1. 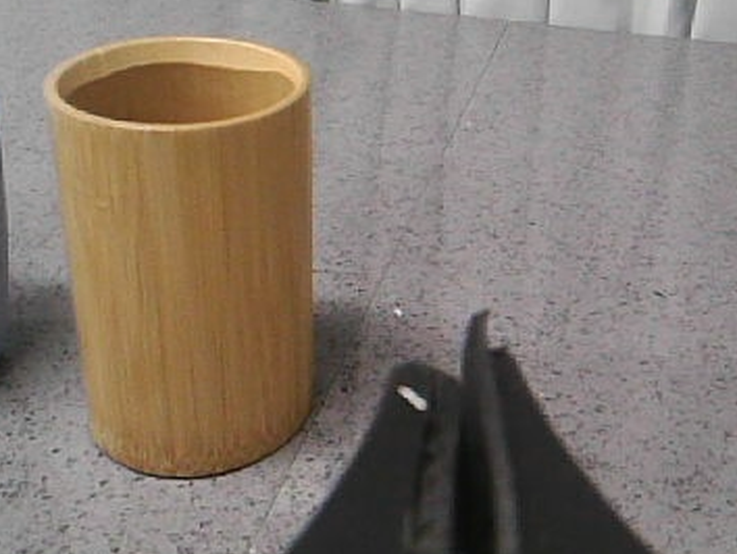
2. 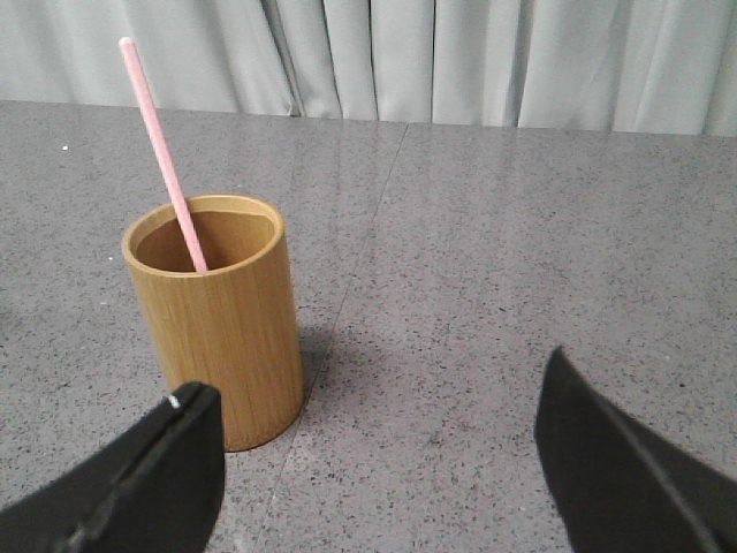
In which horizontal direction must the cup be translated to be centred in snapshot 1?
right
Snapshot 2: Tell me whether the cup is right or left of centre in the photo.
left
